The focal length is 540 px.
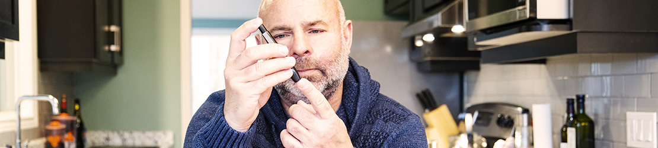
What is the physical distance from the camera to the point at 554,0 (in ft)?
5.26

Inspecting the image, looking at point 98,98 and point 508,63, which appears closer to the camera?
point 508,63

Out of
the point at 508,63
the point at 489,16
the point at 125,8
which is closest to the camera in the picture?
the point at 489,16

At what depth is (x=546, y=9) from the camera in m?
1.60

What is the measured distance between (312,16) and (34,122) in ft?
6.98

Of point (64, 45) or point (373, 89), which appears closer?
point (373, 89)

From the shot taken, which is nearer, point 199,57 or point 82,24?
point 82,24

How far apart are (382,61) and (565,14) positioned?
1.72m

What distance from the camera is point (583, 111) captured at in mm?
1943

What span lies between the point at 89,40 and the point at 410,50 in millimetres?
1821

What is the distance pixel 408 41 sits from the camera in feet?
10.9

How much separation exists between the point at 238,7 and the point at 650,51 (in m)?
4.95

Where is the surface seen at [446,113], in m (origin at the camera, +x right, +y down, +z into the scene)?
(0.68, 0.23, 3.12)

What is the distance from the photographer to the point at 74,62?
2.68 meters

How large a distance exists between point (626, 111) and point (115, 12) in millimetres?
2569

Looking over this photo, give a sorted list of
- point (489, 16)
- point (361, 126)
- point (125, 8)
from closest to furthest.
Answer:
point (361, 126), point (489, 16), point (125, 8)

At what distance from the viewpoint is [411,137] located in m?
1.20

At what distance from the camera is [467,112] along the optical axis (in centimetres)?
308

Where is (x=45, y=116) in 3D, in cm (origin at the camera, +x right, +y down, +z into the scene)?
(-149, 22, 282)

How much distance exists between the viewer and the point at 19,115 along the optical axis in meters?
1.96

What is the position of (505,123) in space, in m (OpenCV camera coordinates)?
(0.88, 0.25, 2.68)

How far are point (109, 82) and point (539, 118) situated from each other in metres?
2.41

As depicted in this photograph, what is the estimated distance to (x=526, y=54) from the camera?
6.44 ft
